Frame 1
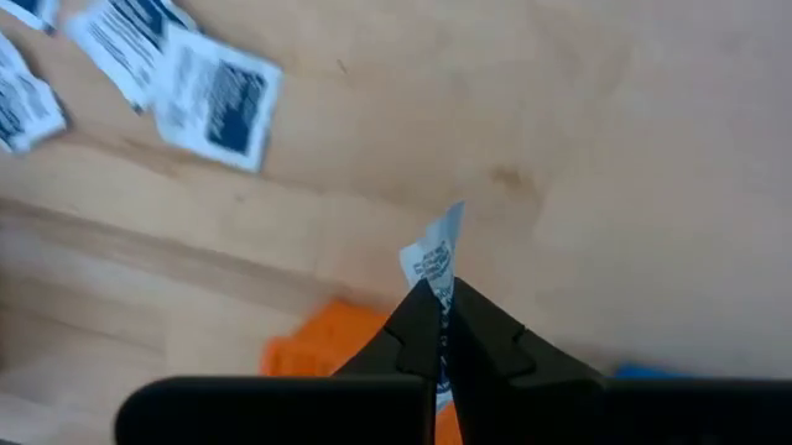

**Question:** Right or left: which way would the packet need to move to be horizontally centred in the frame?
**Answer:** right

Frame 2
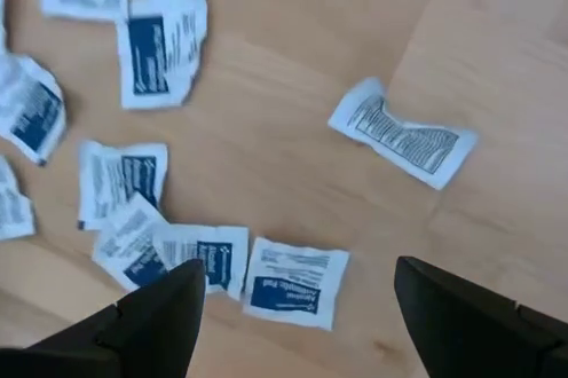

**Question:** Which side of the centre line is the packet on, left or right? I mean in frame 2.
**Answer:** right

